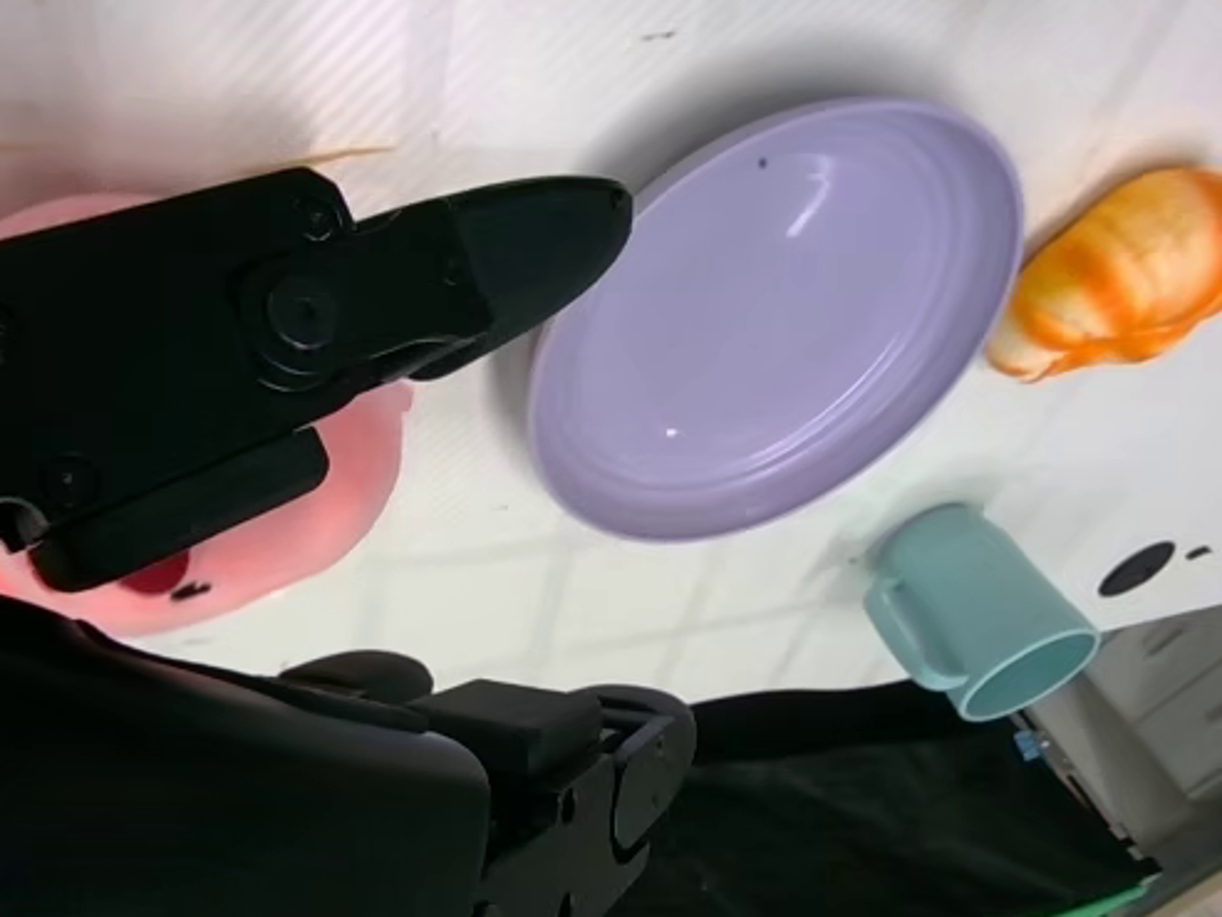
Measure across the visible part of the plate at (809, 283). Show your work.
Physical size: about 19.4 cm
Opposite edges: (575, 512), (968, 119)
Size in pixels = sqrt((968 - 575)^2 + (512 - 119)^2) = 556 px
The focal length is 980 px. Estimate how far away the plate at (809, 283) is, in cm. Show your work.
Distance = focal length * physical size / size in pixels = 980 * 19.4 / 556 = 34.2 cm
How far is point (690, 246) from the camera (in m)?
0.338
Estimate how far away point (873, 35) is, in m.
0.304
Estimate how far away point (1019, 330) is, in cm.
41.0
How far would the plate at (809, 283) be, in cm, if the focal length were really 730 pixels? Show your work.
Distance = focal length * physical size / size in pixels = 730 * 19.4 / 556 = 25.5 cm
